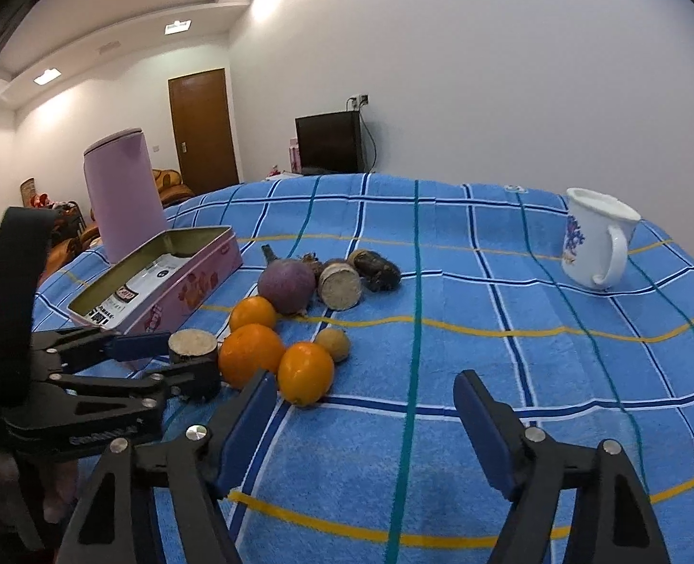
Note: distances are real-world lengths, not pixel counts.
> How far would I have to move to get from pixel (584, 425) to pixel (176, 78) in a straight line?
485.3 cm.
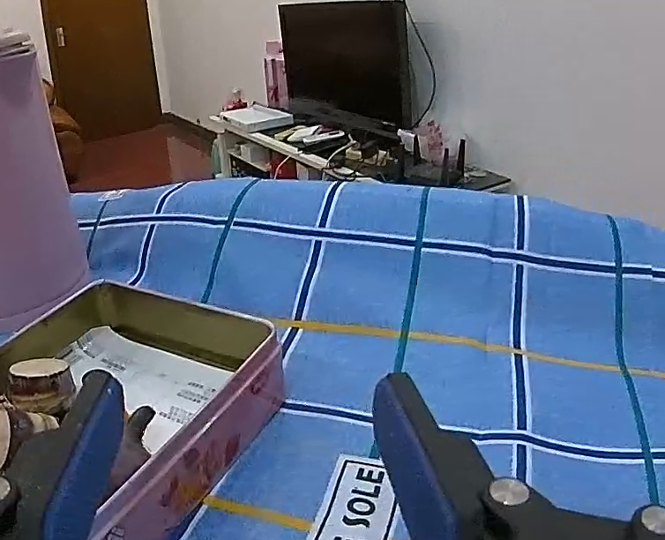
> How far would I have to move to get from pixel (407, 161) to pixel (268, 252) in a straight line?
131.9 cm.
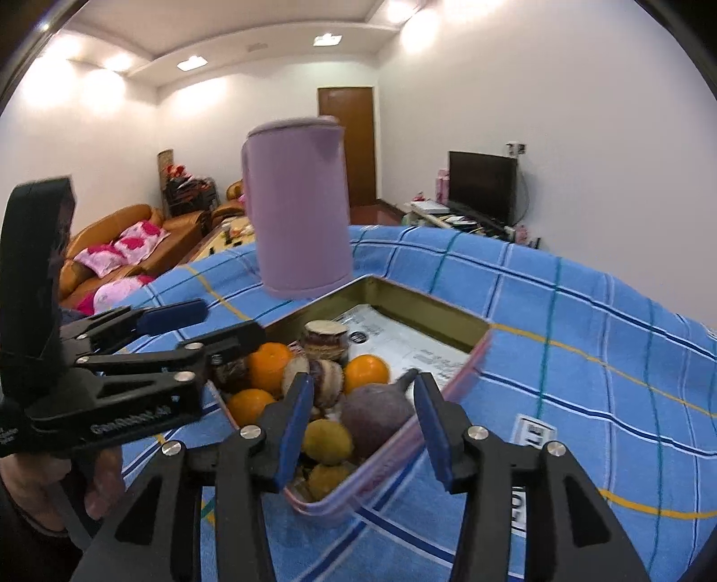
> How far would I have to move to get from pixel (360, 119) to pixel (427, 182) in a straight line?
197.1 cm.
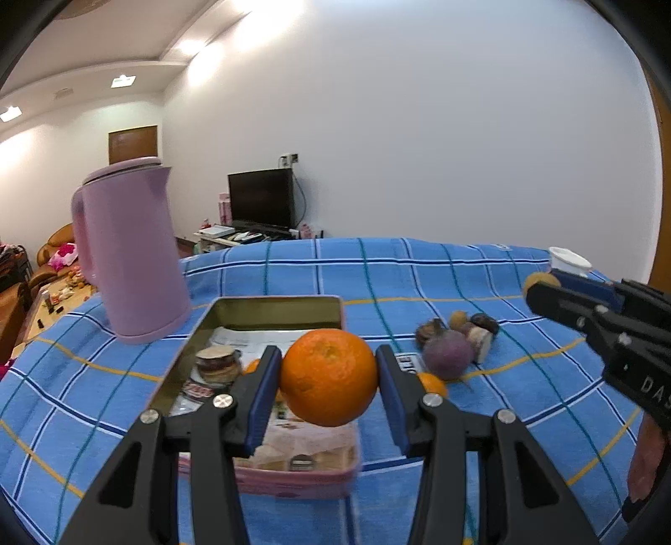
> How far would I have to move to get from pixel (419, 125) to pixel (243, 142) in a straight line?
154.4 cm.
